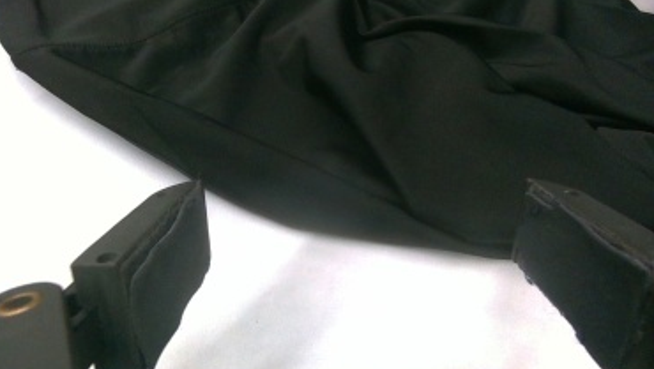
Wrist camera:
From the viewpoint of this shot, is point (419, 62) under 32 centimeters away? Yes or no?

yes

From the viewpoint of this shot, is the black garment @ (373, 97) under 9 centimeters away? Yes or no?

no

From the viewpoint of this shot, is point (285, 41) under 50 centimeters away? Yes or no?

yes

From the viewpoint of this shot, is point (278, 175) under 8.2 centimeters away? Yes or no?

no

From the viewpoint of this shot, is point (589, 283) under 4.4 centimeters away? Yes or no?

no

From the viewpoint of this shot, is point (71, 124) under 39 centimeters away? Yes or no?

yes

